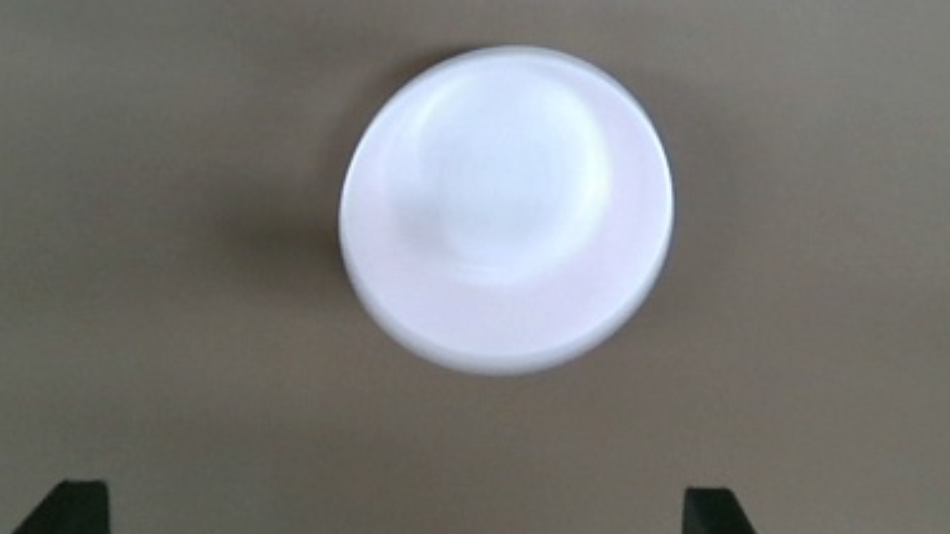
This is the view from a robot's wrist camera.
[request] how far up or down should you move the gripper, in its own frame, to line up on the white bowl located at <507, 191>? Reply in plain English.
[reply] The up/down move of the end effector in its own frame that lines it up with the white bowl located at <507, 191> is 0.021 m up.
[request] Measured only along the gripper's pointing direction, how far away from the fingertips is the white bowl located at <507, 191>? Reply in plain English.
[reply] Measured along the approach axis, the fingertips are short of the white bowl located at <507, 191> by 0.232 m.
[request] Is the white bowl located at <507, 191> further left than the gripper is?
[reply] Nope
